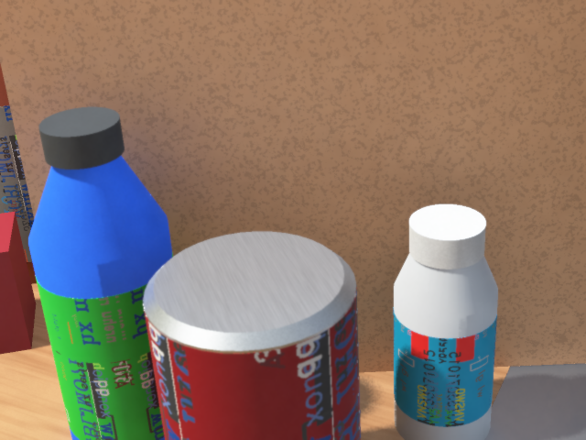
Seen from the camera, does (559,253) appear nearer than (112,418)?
No

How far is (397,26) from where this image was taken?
1.169ft

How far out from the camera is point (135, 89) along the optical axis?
1.212ft

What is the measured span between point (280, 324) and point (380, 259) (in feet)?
0.432

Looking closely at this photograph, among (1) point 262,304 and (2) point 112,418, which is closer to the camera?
(1) point 262,304

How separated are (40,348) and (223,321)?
0.216 metres

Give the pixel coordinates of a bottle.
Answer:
[444, 328]

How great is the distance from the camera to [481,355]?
0.364m

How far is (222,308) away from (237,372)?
2.3 cm

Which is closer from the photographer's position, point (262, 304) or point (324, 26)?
point (262, 304)

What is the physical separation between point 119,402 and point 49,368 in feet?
0.339

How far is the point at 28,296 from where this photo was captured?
486 millimetres

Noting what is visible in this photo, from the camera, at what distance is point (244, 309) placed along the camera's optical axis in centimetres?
29.3

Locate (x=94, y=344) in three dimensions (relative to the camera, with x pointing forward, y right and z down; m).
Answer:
(0.351, -0.078, 0.049)

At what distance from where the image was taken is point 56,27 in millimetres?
357

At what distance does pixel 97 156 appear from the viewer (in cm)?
32.9

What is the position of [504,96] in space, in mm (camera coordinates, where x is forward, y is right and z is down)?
(370, 87, -51)

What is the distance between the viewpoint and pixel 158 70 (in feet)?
1.199
